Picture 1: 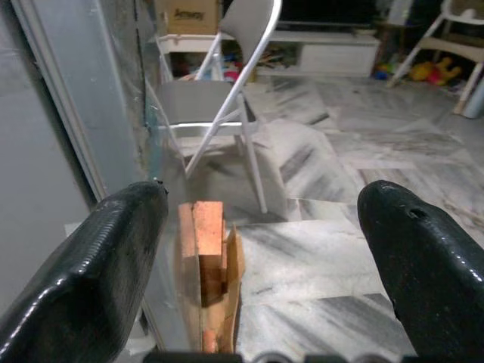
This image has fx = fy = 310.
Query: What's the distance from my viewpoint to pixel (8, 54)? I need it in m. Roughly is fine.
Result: 0.16m
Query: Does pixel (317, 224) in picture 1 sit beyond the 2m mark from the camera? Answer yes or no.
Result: No
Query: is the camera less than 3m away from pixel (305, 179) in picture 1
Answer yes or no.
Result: Yes
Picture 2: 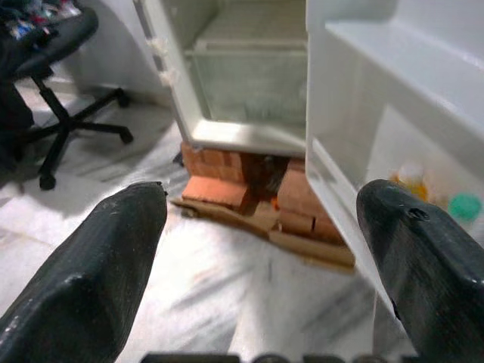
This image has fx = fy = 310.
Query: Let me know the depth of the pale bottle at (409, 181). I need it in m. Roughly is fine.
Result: 0.39m
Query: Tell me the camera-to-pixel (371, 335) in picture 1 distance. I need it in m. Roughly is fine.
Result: 0.87m
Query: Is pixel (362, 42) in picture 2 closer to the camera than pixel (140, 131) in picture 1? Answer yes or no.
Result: No
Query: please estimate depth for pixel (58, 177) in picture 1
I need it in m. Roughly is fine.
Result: 0.21m
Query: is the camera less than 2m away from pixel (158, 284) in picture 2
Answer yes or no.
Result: Yes
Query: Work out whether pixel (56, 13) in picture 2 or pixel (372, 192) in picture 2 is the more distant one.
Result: Pixel (56, 13) in picture 2
